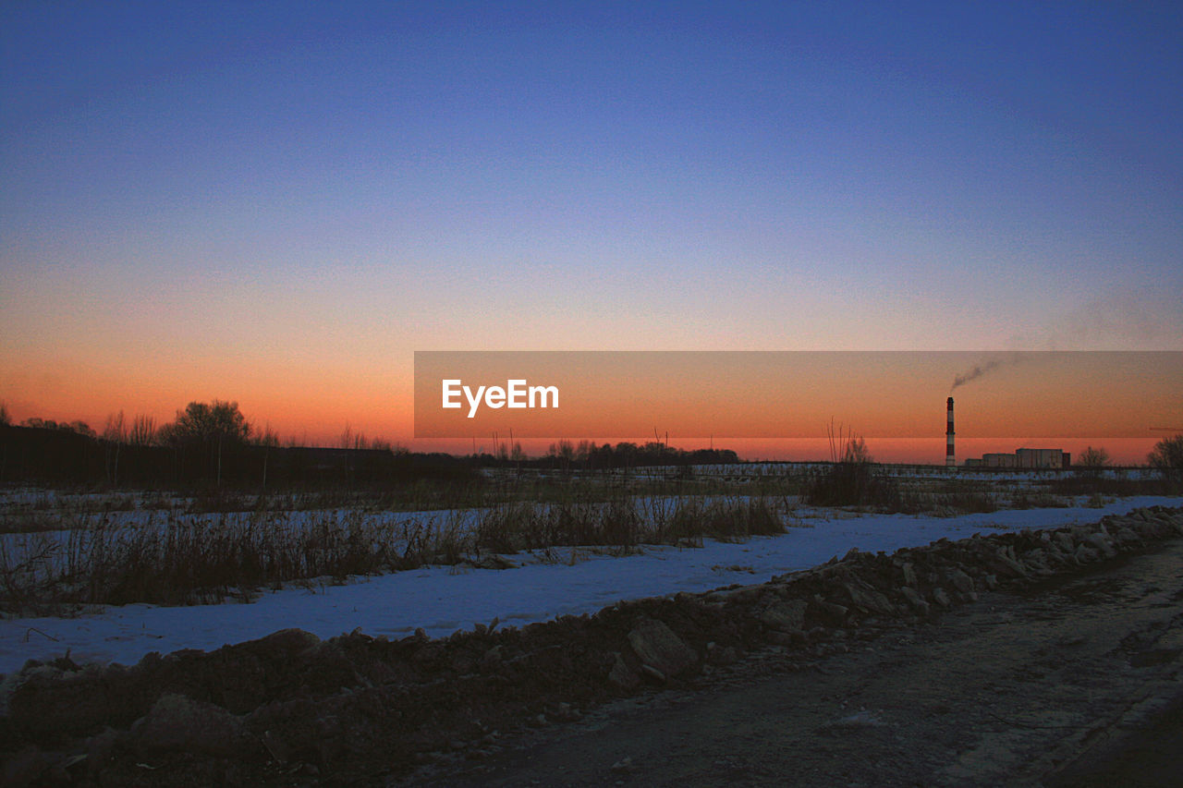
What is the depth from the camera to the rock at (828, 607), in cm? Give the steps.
Opposite edges: (812, 601), (848, 617)
True size across the line of sight ≈ 37.3 cm
Size in pixels = √((848 − 812)² + (617 − 601)²) = 39 px
Focal length ≈ 710 px
Depth = focal length × true size ÷ size in pixels = 710 × 37.3 ÷ 39 = 679.1 cm
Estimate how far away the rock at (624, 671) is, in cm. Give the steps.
Opposite edges: (613, 654), (639, 684)
True size across the line of sight ≈ 26.8 cm
Size in pixels = √((639 − 613)² + (684 − 654)²) = 40 px
Depth = focal length × true size ÷ size in pixels = 710 × 26.8 ÷ 40 = 475.7 cm
